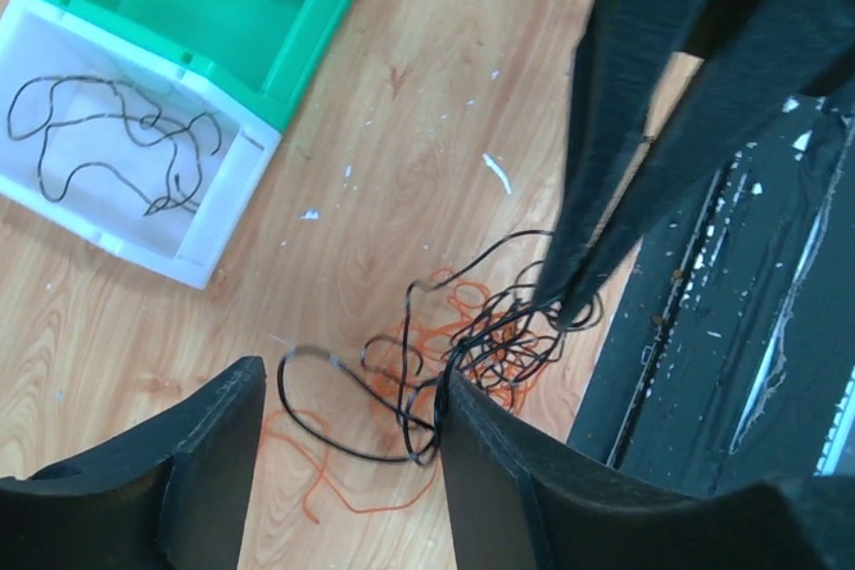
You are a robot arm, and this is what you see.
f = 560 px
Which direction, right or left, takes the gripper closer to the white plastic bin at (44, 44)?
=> Left
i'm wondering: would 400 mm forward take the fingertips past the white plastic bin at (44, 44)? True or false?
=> True
